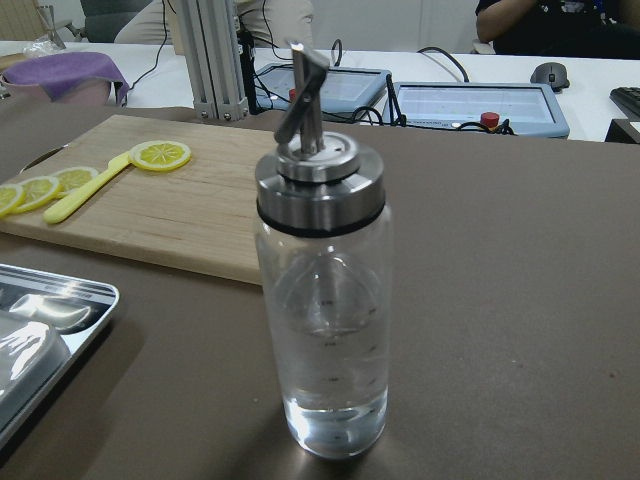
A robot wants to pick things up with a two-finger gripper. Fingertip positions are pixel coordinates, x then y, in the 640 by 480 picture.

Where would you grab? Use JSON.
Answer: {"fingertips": [[226, 149], [385, 129]]}

